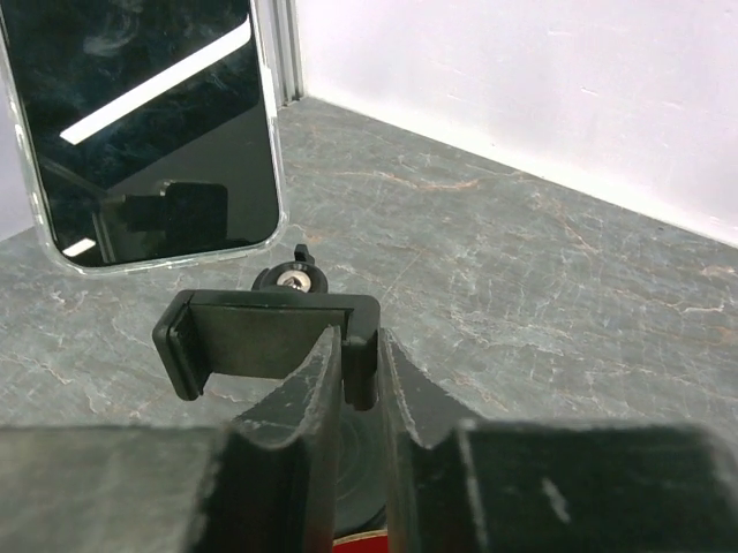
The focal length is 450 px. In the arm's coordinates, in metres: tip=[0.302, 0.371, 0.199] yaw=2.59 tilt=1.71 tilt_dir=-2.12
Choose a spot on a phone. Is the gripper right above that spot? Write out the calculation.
Phone: pixel (142, 103)
Where the gripper would land: (361, 340)
Offset right in the picture ~ -0.067 m
Offset up in the picture ~ 0.040 m
Picture right, in the arm's axes = (cos(yaw), sin(yaw)) = (cos(2.59), sin(2.59)) = (-0.852, 0.524)
Picture up, in the arm's axes = (-sin(yaw), cos(yaw)) = (-0.524, -0.852)
Move = offset right * picture right + offset up * picture up = -0.067 * (-0.852, 0.524) + 0.040 * (-0.524, -0.852) = (0.036, -0.069) m
Goal = tip + move = (0.302, 0.371) + (0.036, -0.069) = (0.338, 0.302) m
Distance to move = sqrt(0.036**2 + (-0.069)**2) = 0.078 m
Lined up (within 0.02 m)? 0.078 >= 0.02, so no
